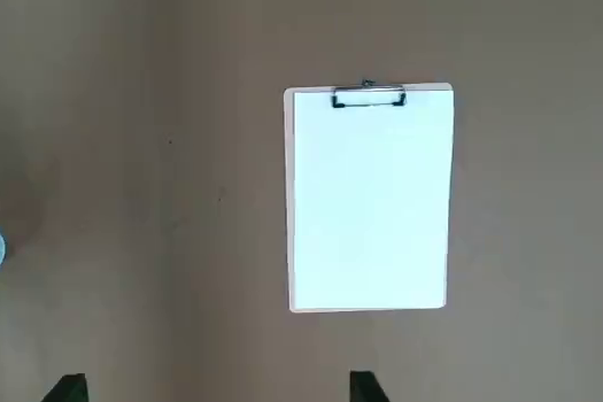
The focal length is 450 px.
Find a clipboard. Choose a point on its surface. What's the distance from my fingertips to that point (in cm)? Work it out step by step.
Where the fingertips would meet: pixel (222, 374), depth ≈ 15.6 cm
Clipboard: pixel (369, 142), depth ≈ 59.5 cm
Forward = object depth - fingertip depth = 59.5 - 15.6 = 43.9 cm
Right of the fingertips ≈ 17.2 cm
Down from the fingertips ≈ -15.7 cm
Total distance = √(forward² + right² + down²) = √(43.9² + 17.2² + (-15.7)²) = 49.7 cm
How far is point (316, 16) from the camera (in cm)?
57.2
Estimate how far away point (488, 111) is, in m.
0.587
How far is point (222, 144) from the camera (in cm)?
59.8
